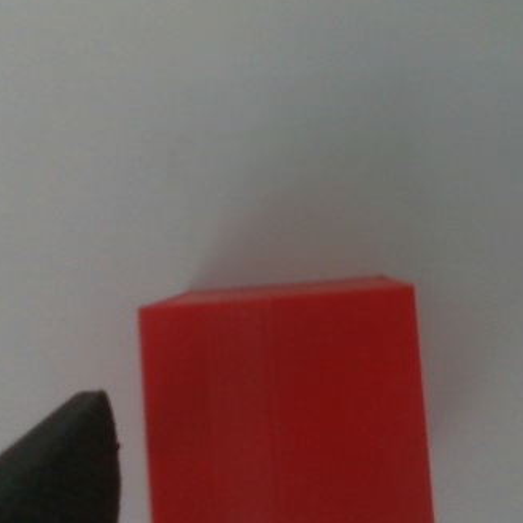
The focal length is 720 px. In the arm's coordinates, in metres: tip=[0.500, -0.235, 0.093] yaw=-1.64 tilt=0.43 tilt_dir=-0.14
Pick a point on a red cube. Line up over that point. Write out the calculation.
Red cube: at (282, 372)
Where the gripper would land: (343, 407)
Error right in the picture ~ -0.012 m
Error up in the picture ~ 0.008 m
Picture right, in the arm's axes = (cos(yaw), sin(yaw)) = (cos(-1.64), sin(-1.64)) = (-0.069, -0.998)
Picture up, in the arm's axes = (-sin(yaw), cos(yaw)) = (0.998, -0.069)
Move = error right * picture right + error up * picture up = -0.012 * (-0.069, -0.998) + 0.008 * (0.998, -0.069) = (0.009, 0.011) m
New position = tip + move = (0.500, -0.235) + (0.009, 0.011) = (0.509, -0.224) m
Length of the move = sqrt(0.009**2 + 0.011**2) = 0.014 m
Already lined up (within 0.02 m)? 0.014 < 0.02, so yes
